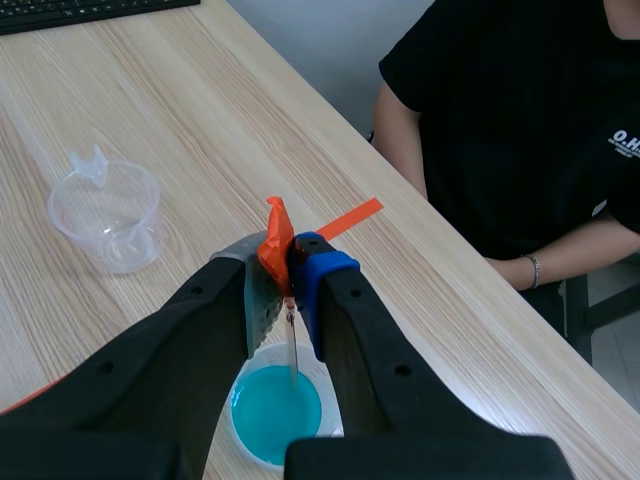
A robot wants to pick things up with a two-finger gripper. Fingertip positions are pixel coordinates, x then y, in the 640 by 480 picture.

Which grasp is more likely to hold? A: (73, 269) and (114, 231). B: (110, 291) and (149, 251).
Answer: A

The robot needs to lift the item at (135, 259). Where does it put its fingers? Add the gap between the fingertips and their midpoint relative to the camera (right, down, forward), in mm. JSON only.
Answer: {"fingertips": [[62, 175], [109, 204]], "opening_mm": 61, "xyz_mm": [-243, -49, 392]}

